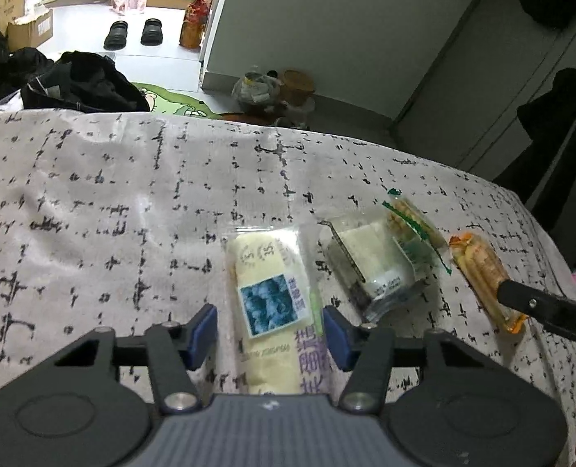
the pale yellow snack pack at pixel 269,294 depth	15.7 cm.
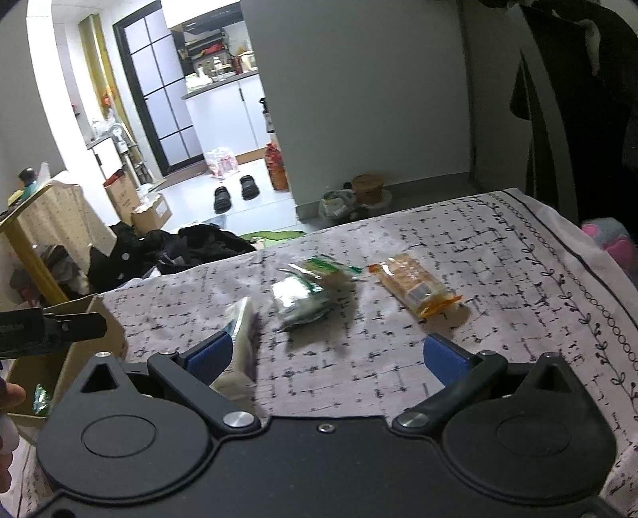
the silver-green pack at pixel 299,305 depth	31.9 cm.
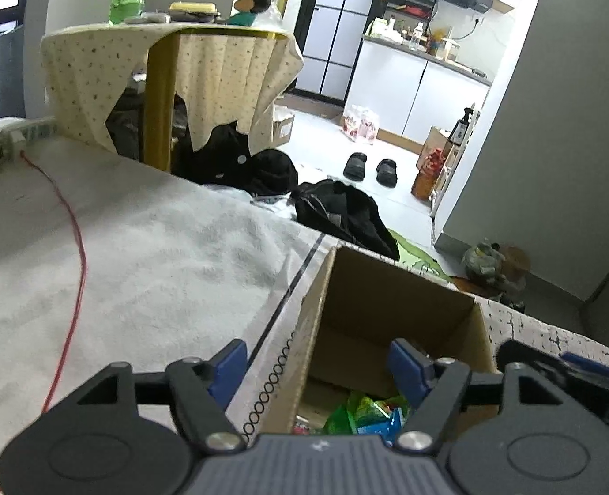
the spot at 195,308 depth	33.1 cm.
